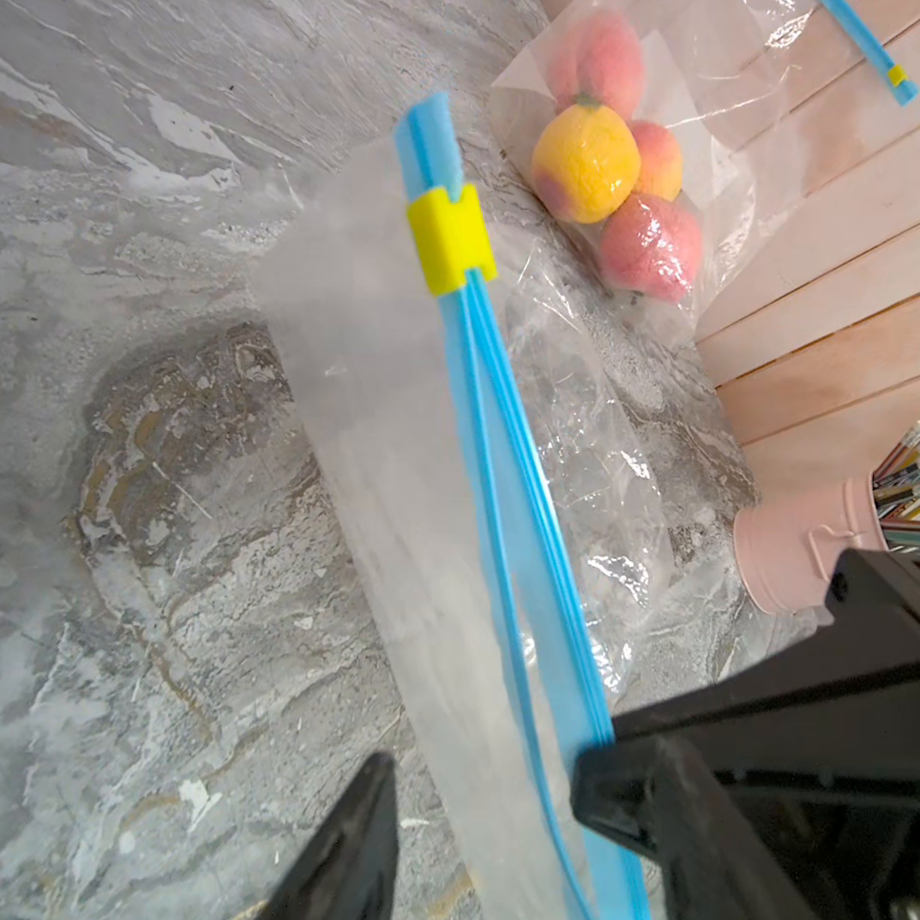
<question>After turning this image 90 degrees to the left, is the pink peach seen at (656, 141) in the bottom or top half? Return JSON.</question>
<answer>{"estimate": "top"}</answer>
<question>To fix the centring error on the pink peach seen at (656, 141), should the camera be rotated right or left? Return JSON.</question>
<answer>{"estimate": "right"}</answer>
